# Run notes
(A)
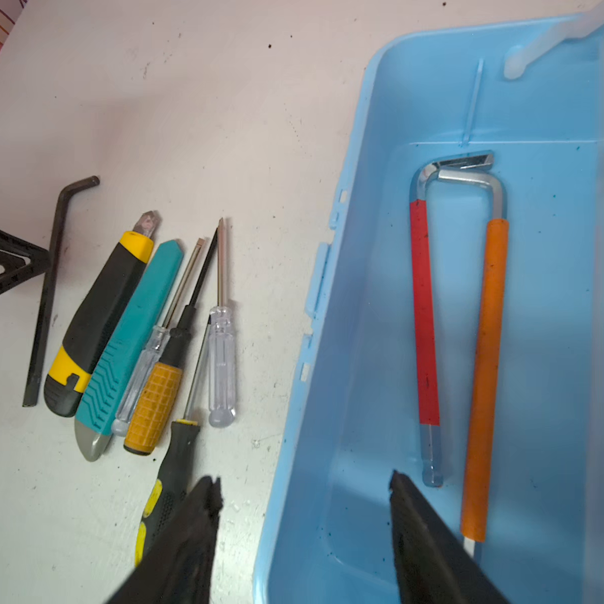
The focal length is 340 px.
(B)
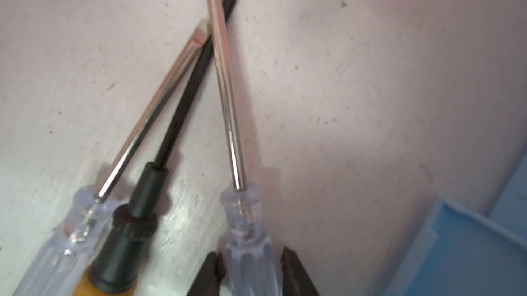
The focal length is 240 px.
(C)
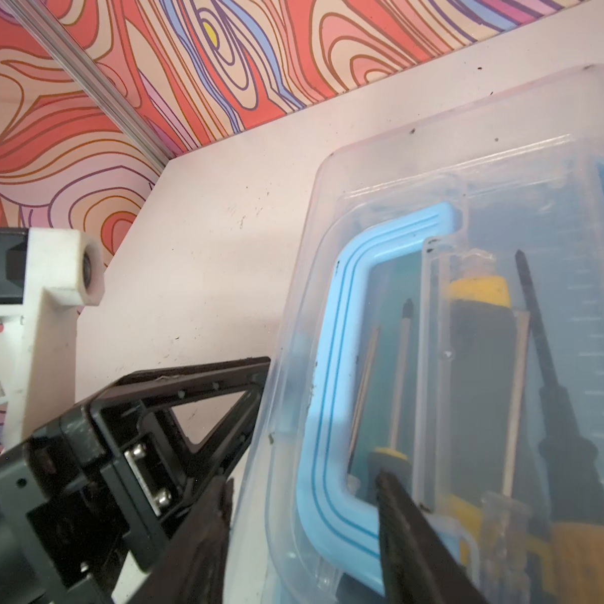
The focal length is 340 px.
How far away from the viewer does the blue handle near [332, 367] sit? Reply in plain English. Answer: Roughly 13.9cm.
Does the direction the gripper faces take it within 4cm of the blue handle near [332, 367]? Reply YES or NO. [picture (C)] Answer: YES
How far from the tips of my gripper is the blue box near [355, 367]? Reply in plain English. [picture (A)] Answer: 11.8cm.
